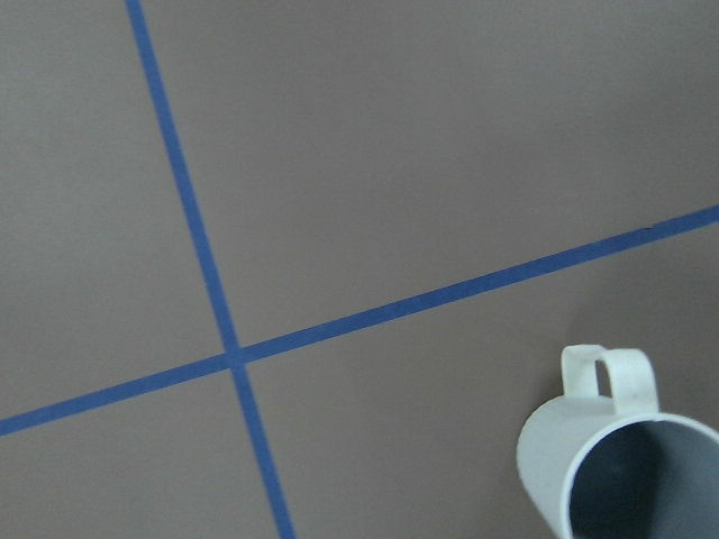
1. What depth does the camera see the spot at (64,318) at?
37.1 centimetres or so.
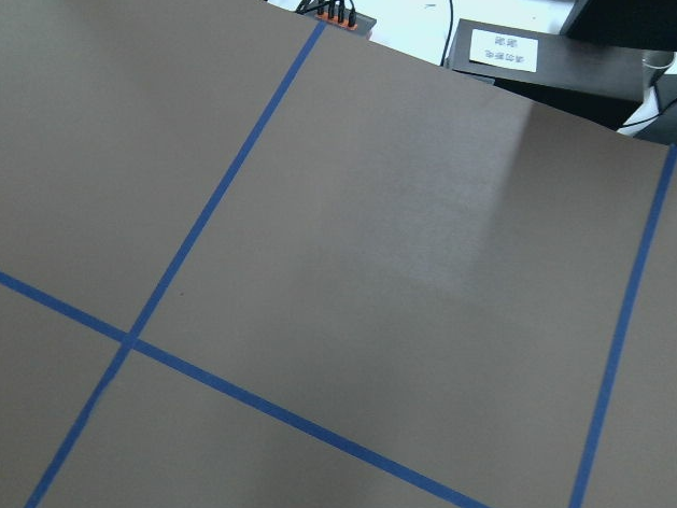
2. What depth does the camera see the spot at (183,161) at?
50.6 centimetres or so.
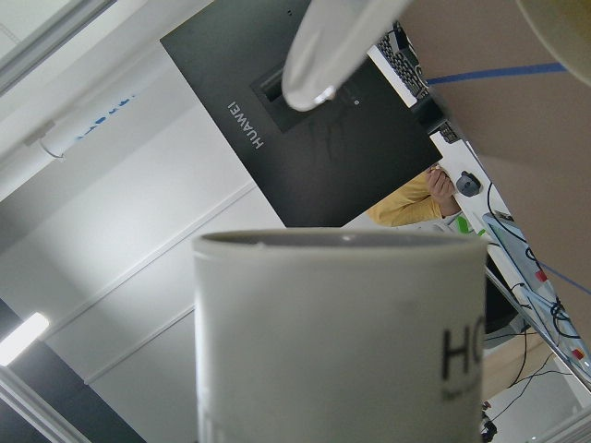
3. What depth does the camera see the spot at (572,261) at?
65.6 centimetres or so.
